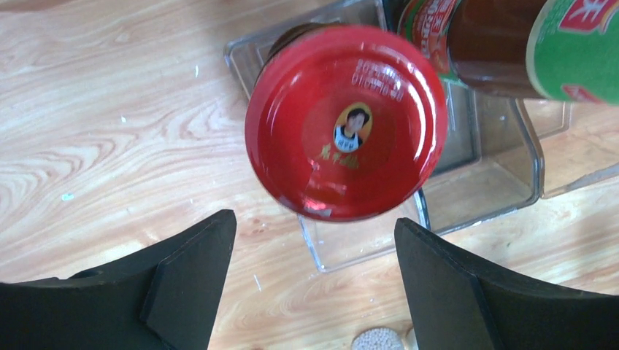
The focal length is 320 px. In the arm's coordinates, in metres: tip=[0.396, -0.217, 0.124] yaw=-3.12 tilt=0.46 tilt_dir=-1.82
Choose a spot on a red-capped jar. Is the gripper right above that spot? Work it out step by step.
Red-capped jar: at (347, 119)
Going straight down, the gripper lands at: (297, 144)
Gap right in the image ≈ 0.005 m
Gap up in the image ≈ 0.055 m
Image right, in the arm's axes = (cos(yaw), sin(yaw)) = (cos(-3.12), sin(-3.12)) = (-1.000, -0.022)
Image up, in the arm's axes = (-sin(yaw), cos(yaw)) = (0.022, -1.000)
Move = gap right · image right + gap up · image up = 0.005 · (-1.000, -0.022) + 0.055 · (0.022, -1.000) = (-0.004, -0.055) m
New position = tip + move = (0.396, -0.217) + (-0.004, -0.055) = (0.392, -0.272) m
Length of the move = √((-0.004)² + (-0.055)²) = 0.055 m
Lined up (within 0.02 m)? 0.055 ≥ 0.02, so no
